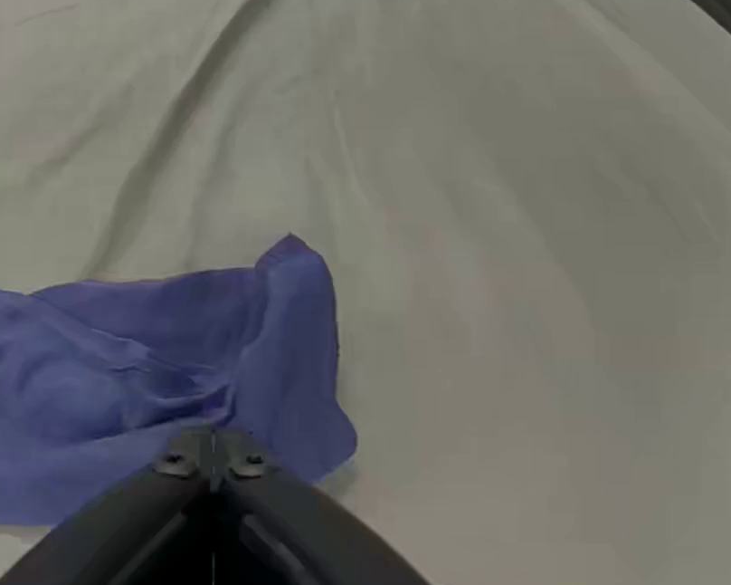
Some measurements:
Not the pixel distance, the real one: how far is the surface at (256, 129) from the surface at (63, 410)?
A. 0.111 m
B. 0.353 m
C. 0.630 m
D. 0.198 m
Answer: D. 0.198 m
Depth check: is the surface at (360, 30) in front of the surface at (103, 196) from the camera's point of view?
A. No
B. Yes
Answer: A. No
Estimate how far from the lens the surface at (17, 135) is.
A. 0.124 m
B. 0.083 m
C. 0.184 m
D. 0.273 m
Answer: D. 0.273 m
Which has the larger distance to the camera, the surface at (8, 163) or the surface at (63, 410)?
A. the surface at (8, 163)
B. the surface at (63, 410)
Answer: A. the surface at (8, 163)
